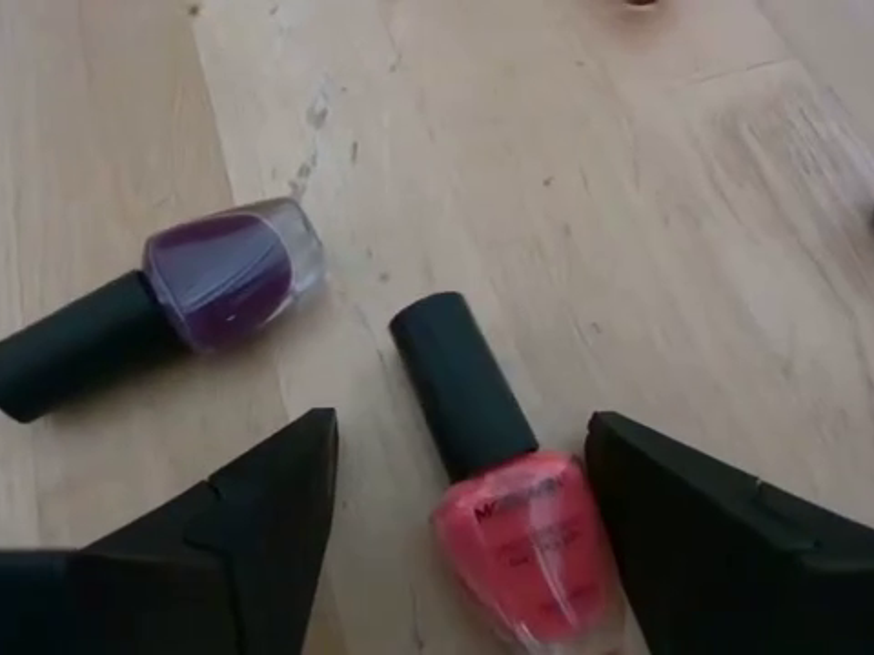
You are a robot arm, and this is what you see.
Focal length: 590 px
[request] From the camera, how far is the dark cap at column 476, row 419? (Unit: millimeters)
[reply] 89 mm
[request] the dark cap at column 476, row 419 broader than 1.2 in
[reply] no
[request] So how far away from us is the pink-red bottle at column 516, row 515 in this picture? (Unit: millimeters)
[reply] 82 mm
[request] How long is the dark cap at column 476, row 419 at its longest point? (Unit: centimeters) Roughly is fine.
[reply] 3 cm
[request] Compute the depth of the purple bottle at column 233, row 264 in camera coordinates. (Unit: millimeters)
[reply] 97 mm
